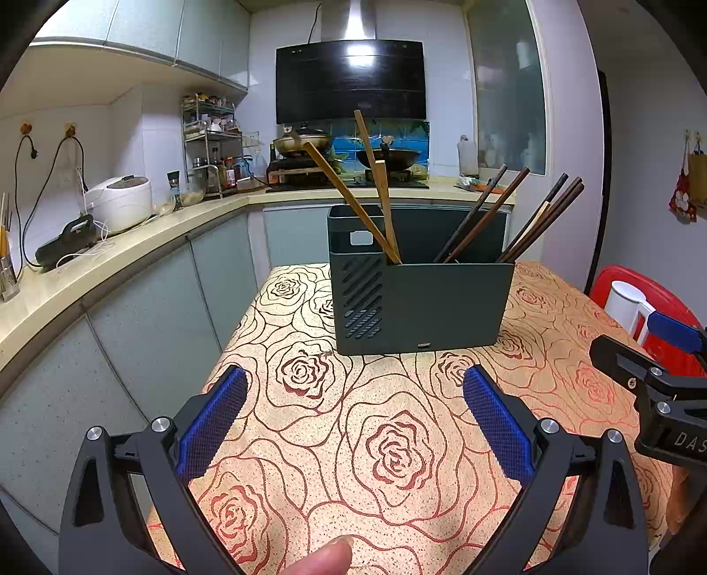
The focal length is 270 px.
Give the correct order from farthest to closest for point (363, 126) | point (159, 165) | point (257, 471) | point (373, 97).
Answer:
point (373, 97) > point (159, 165) > point (363, 126) > point (257, 471)

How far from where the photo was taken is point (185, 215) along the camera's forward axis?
781mm

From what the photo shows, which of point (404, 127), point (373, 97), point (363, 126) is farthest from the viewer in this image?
point (404, 127)

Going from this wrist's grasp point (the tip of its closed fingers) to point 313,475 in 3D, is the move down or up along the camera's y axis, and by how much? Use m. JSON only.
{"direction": "down", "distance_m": 0.110}

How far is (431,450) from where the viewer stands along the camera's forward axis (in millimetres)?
198

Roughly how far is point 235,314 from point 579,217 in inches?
56.40

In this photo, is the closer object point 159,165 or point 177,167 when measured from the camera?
point 159,165

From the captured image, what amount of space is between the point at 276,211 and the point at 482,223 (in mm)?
1014

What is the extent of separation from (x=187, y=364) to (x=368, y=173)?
1184 millimetres

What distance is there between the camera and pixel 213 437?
75mm

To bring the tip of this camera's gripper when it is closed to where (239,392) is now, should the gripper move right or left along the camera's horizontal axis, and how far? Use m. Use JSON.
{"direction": "left", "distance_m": 0.047}

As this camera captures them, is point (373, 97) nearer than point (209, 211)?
No

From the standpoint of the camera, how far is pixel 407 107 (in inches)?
48.17

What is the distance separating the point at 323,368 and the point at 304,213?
36.48 inches

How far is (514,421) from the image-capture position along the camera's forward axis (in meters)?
0.069

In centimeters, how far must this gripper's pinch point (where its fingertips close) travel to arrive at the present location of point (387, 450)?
12.5

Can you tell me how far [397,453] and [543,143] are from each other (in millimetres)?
1084

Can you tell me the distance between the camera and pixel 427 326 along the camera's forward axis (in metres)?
0.301

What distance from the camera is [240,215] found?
106.5 cm

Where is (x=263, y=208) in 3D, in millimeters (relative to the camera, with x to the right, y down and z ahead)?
(-389, -373, 1104)

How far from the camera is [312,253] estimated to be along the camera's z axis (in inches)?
46.84

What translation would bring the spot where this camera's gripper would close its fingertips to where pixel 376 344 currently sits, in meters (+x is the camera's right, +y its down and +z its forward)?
(0.027, 0.024, 0.182)

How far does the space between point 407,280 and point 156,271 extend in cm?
63.8

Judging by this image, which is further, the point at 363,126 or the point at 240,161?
the point at 240,161

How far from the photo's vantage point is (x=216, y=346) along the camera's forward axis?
0.879 metres

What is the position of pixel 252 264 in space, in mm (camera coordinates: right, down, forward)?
(-469, -136, 1207)

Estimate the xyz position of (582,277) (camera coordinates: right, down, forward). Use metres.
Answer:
(0.984, -0.068, 0.858)
